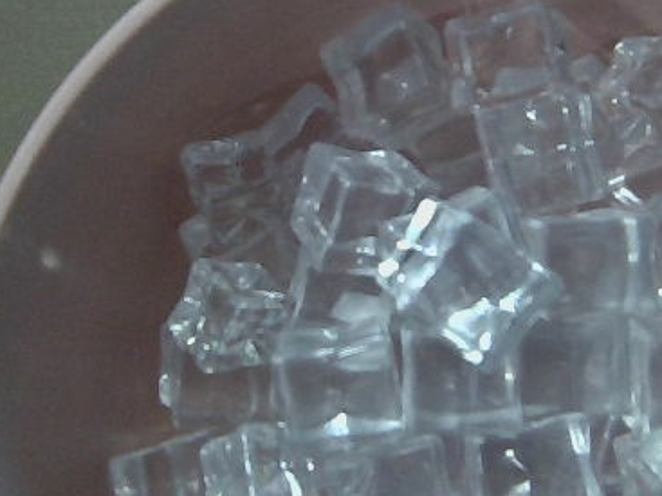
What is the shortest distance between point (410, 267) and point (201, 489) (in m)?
0.073

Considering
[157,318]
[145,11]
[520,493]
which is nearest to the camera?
[145,11]

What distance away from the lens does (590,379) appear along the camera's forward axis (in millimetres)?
172

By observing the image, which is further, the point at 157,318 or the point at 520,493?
the point at 157,318

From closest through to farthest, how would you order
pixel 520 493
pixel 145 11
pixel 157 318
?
pixel 145 11
pixel 520 493
pixel 157 318

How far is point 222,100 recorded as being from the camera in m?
0.177

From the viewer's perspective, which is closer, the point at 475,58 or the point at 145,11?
the point at 145,11

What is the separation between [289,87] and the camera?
0.612 feet

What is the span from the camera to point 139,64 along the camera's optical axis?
146mm

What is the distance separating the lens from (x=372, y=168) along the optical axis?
0.582ft

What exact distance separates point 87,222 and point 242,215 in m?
0.036

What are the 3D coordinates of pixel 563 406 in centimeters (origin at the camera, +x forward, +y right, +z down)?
(17.3, 4.8, 3.3)

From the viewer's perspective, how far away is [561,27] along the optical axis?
0.583 ft

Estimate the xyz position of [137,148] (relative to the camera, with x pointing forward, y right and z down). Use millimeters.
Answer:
(167, -38, -20)

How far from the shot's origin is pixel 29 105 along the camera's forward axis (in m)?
0.239

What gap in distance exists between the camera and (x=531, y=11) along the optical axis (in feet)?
0.569

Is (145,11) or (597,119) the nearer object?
(145,11)

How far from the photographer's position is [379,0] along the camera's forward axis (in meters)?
0.173

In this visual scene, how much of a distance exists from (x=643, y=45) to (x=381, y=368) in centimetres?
9.0

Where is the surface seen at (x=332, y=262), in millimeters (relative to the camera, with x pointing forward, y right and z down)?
(180, 0, 3)

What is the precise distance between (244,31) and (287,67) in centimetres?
2.3

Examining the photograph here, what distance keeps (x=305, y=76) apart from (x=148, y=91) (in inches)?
1.70

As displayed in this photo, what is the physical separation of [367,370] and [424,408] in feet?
0.046
